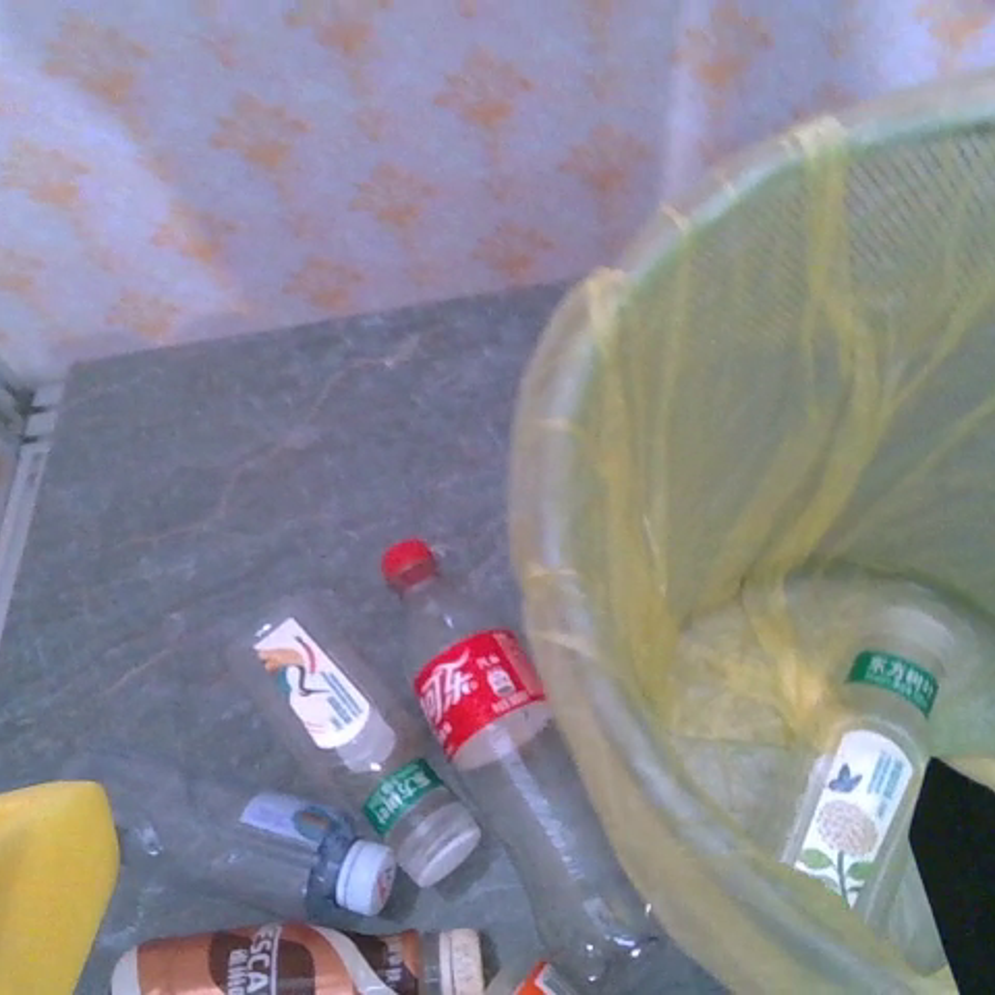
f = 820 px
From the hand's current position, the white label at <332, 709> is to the left.
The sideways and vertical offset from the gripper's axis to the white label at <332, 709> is 9.0 cm left and 20.3 cm down.
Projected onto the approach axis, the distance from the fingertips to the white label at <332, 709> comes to 25.4 cm.
